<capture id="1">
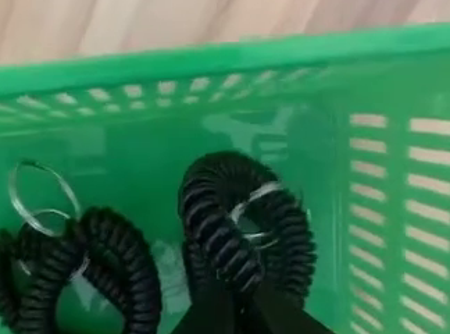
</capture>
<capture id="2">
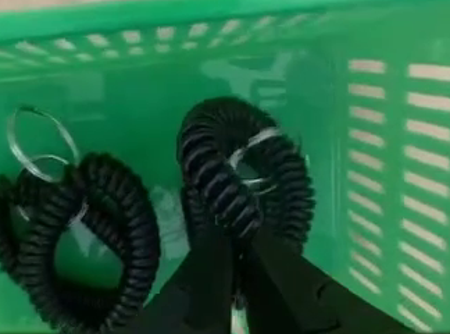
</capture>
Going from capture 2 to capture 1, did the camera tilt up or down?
Up.

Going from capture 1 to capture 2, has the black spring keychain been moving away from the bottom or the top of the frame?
The bottom.

